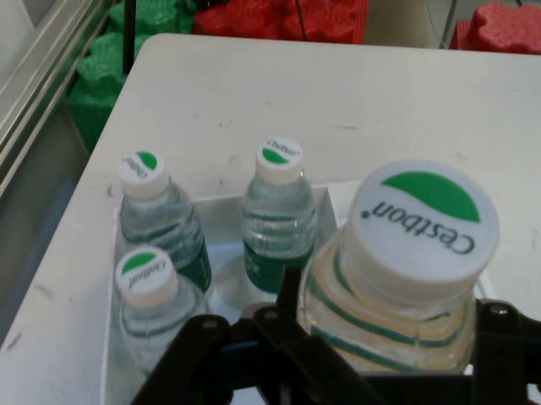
Query: To tow the bottle near 161,299 closer to the centre of the photo, which side of it should the rope be tied to, left or right?
Result: Right
Query: Would it be wrong to say the bottle near 161,299 is in the left half of the picture?
Result: No
